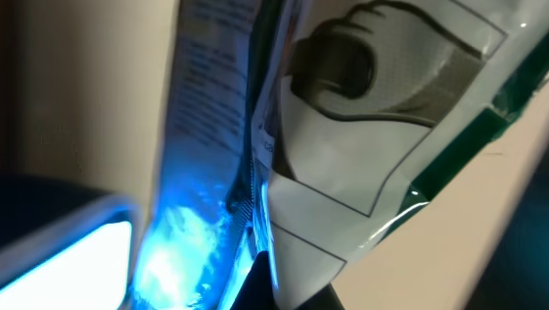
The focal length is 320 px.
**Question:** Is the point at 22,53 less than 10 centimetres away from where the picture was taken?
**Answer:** No.

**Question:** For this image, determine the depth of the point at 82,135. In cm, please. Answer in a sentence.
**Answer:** The estimated depth of the point at 82,135 from the camera is 21.2 centimetres.

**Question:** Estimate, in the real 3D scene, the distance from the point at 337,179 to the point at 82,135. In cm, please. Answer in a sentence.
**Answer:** The actual distance between the point at 337,179 and the point at 82,135 is close to 20.2 centimetres.

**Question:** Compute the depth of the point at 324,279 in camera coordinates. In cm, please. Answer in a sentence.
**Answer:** The point at 324,279 appears at a camera distance of 6.8 centimetres.

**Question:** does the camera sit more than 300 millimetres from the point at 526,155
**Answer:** No.

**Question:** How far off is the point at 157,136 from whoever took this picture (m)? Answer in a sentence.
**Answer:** The camera sees the point at 157,136 at a depth of 0.213 metres.

